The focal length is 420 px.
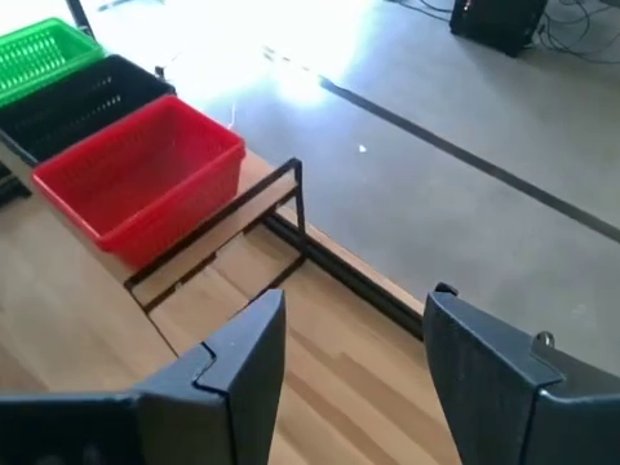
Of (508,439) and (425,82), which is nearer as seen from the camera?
(508,439)

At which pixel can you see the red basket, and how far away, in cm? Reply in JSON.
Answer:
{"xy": [136, 175], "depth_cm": 44.1}

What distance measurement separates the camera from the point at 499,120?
216.0cm

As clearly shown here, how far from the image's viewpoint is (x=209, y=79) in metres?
2.398

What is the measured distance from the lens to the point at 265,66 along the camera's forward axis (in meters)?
2.477

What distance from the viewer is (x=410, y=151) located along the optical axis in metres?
2.006

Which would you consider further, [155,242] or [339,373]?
[339,373]

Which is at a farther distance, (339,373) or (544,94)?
(544,94)

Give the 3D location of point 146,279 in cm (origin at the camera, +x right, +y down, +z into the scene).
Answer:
(-13.4, 3.9, 34.6)

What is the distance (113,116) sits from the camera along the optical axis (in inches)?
20.16

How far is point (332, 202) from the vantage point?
1808 millimetres

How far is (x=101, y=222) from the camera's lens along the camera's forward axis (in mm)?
404

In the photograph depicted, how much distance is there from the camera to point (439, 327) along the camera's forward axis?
91mm

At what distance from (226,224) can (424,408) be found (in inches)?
11.37

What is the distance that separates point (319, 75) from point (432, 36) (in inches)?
33.94

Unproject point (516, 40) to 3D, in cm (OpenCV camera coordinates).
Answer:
(125.1, -116.4, 249.7)

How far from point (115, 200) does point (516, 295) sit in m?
1.483

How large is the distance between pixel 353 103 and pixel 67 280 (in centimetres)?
193.2
